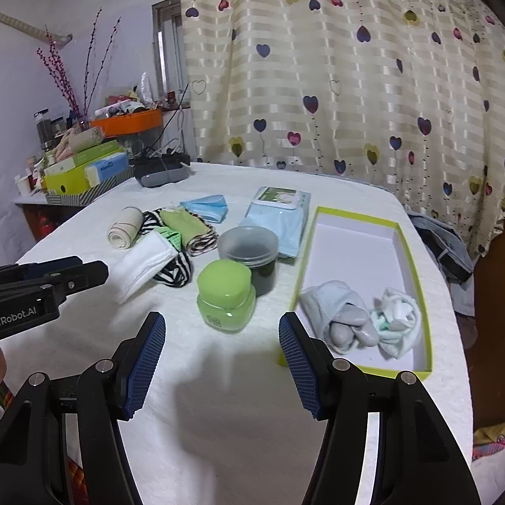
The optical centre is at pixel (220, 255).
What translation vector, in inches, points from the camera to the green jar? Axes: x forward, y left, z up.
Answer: 8.3, -0.2, -1.5
